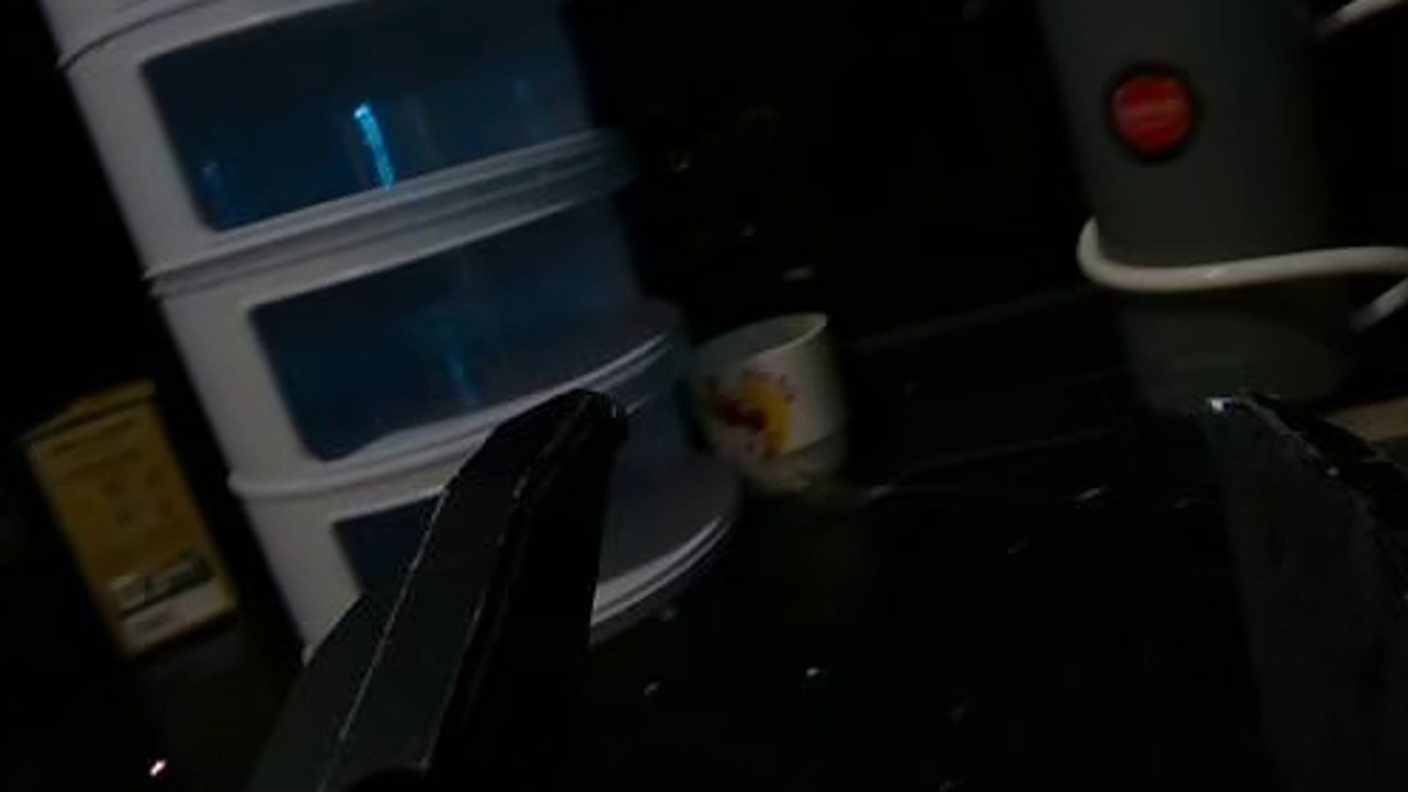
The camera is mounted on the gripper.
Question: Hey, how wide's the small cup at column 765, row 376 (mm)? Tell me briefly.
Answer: Somewhere near 78 millimetres.

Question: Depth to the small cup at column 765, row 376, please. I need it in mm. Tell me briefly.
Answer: 619 millimetres.

